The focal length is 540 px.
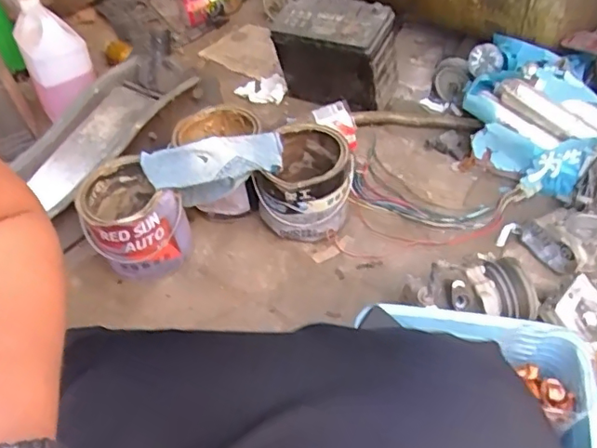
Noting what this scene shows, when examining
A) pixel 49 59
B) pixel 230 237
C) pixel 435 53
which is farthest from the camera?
pixel 435 53

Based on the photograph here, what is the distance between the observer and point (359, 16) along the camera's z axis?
3.552ft

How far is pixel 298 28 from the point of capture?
3.741ft

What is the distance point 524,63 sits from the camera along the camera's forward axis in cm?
100.6

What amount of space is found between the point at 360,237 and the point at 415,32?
77.7 centimetres

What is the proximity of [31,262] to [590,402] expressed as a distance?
52.2 centimetres

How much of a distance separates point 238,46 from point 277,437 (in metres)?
1.334

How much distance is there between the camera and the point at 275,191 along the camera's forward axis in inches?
35.35

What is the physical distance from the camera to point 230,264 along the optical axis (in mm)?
984

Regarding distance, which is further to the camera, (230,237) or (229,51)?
(229,51)

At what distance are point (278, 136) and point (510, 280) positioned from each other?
44.8cm

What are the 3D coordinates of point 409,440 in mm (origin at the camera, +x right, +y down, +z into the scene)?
(54, 105, 265)

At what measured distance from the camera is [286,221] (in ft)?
3.093

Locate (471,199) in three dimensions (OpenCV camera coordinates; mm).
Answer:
(322, -46, 1010)

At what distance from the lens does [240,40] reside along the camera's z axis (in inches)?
57.77

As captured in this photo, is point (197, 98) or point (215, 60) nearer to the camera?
point (197, 98)

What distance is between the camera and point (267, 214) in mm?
958

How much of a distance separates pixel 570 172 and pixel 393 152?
0.344m

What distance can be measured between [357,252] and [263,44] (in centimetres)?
69.7

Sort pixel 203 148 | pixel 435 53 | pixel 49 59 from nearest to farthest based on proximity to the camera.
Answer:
pixel 203 148 < pixel 49 59 < pixel 435 53

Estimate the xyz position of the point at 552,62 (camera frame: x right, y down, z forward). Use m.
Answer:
(0.442, -0.281, 0.947)

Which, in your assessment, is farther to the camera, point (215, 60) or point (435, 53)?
point (215, 60)

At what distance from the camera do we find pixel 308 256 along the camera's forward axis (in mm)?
974
